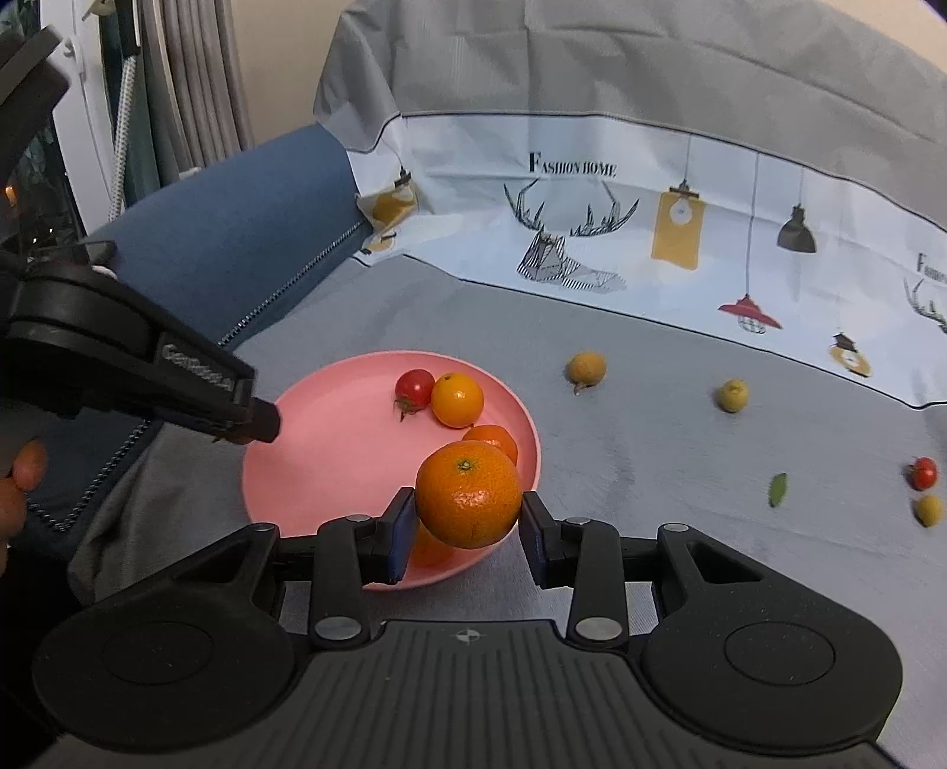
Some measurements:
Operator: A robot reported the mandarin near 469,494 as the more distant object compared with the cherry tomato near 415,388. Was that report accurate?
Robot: No.
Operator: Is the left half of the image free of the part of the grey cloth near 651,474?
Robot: Yes.
